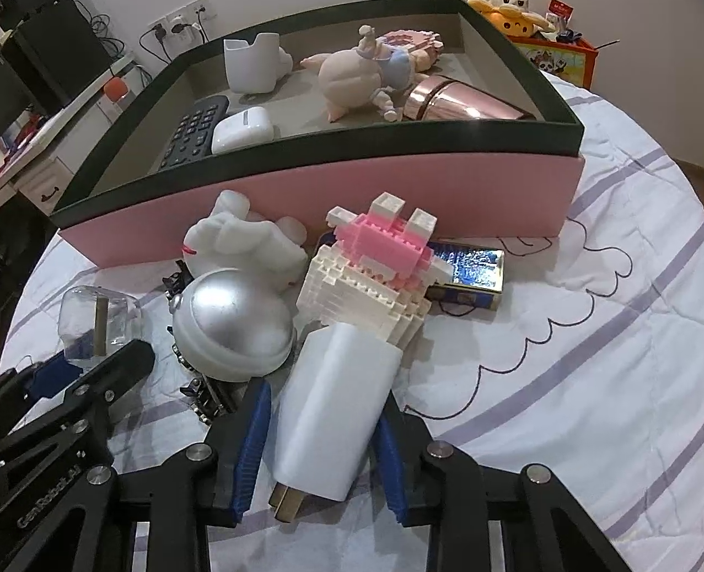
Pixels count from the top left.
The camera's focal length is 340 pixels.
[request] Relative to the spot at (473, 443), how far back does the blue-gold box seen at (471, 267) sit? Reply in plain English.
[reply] The camera's distance to the blue-gold box seen at (471, 267) is greater than its distance to the spot at (473, 443) by 22 mm.
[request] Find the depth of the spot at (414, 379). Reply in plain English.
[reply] From the look of it, the spot at (414, 379) is 119 mm from the camera.
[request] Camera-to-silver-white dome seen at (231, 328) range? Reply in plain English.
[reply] From the viewpoint of this photo, the silver-white dome seen at (231, 328) is 102 mm away.
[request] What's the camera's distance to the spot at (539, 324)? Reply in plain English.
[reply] Looking through the camera, the spot at (539, 324) is about 118 mm away.
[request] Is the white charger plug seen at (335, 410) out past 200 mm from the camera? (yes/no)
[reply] no
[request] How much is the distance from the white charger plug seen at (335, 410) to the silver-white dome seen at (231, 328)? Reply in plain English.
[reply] A string stretched from the white charger plug seen at (335, 410) to the silver-white dome seen at (231, 328) would measure 42 mm.
